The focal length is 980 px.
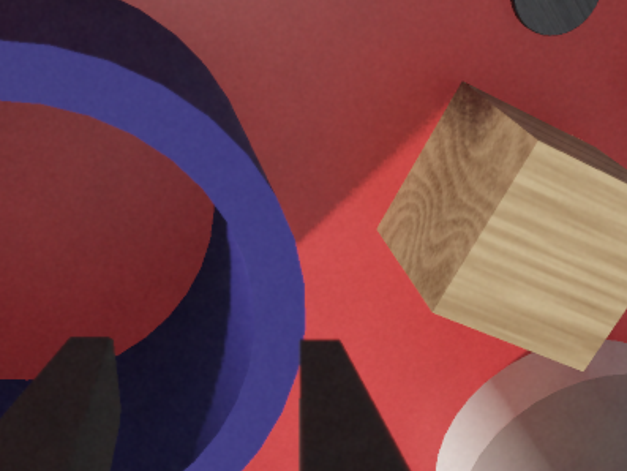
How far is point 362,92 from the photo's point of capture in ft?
0.633

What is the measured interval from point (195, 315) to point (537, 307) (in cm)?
6.6

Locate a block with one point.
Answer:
(526, 229)

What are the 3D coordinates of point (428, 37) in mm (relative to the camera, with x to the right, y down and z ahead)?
(22, -39, 191)

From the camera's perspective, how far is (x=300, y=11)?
18.3 centimetres

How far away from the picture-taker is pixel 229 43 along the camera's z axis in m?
0.183

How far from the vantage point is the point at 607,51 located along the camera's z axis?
0.201m

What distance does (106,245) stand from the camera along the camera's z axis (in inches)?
7.66

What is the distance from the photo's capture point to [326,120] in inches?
7.63

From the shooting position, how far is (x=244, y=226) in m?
0.146

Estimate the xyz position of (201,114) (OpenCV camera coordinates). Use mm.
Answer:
(-16, -17, 137)

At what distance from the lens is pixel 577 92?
8.02 inches
